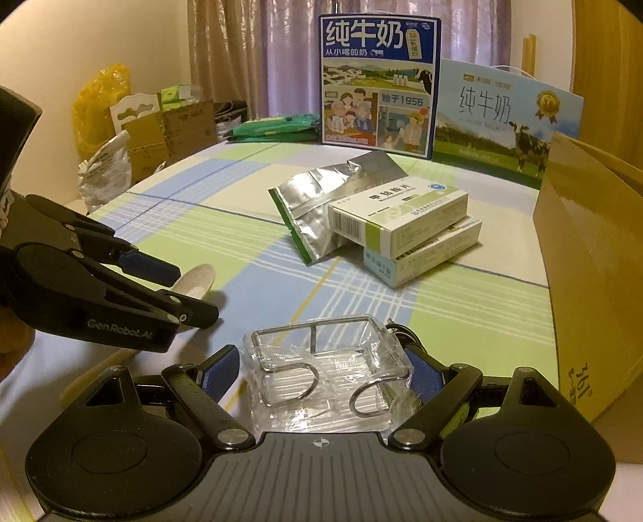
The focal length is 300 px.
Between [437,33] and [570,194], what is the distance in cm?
37.0

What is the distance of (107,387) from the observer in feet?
0.220

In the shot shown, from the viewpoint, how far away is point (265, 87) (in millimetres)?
1392

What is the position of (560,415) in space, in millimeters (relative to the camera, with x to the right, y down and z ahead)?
(61, 35, 52)

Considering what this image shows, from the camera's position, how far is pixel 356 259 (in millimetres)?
266

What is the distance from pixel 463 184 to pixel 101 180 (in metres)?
1.198

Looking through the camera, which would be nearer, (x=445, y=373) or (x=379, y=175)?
(x=445, y=373)

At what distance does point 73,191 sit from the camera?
119.3 cm

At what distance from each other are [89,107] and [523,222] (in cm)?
171.6

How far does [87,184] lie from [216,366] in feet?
3.966

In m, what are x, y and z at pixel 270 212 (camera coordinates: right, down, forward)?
(-0.058, -0.076, 0.341)

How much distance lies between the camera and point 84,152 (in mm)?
1068

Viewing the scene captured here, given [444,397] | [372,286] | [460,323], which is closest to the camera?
[444,397]

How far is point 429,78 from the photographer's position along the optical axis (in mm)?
410

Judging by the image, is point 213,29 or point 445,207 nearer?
point 445,207

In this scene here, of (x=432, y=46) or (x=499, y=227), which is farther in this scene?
(x=432, y=46)

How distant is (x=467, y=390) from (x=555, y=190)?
0.300 meters

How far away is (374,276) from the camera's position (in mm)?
247

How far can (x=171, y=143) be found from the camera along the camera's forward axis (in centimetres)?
101.3

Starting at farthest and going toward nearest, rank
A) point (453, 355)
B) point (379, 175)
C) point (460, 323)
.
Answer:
point (379, 175)
point (460, 323)
point (453, 355)

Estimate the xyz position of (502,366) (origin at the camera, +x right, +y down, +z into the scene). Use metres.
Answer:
(0.121, 0.059, 0.168)

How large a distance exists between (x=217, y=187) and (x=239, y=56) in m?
1.494

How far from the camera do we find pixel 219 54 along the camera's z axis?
1384 mm
